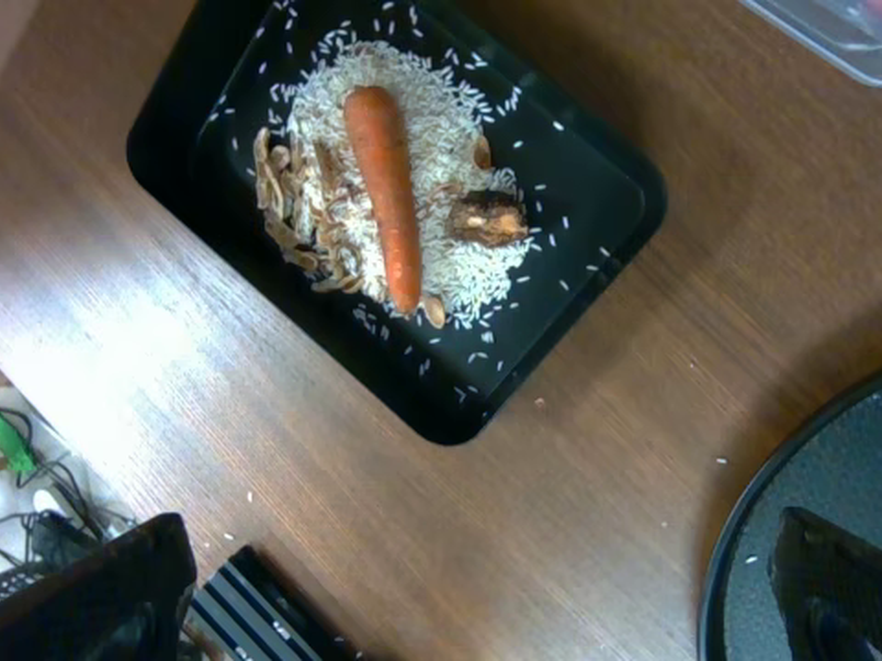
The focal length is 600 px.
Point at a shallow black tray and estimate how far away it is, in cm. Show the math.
Pixel: (210, 107)
Edges: (269, 296), (494, 41)
Size in the image = √((494 - 269)² + (296 - 41)²) = 340 px
True size ≈ 19.6 cm
Distance = focal length × true size / size in the image = 600 × 19.6 / 340 = 34.6 cm
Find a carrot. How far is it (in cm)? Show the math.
Pixel: (372, 112)
Edges: (365, 87), (418, 300)
Size in the image = √((418 - 365)² + (300 - 87)²) = 219 px
True size ≈ 11.9 cm
Distance = focal length × true size / size in the image = 600 × 11.9 / 219 = 32.6 cm
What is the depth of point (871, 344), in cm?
30.6
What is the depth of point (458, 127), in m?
0.332
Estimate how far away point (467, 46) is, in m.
0.327
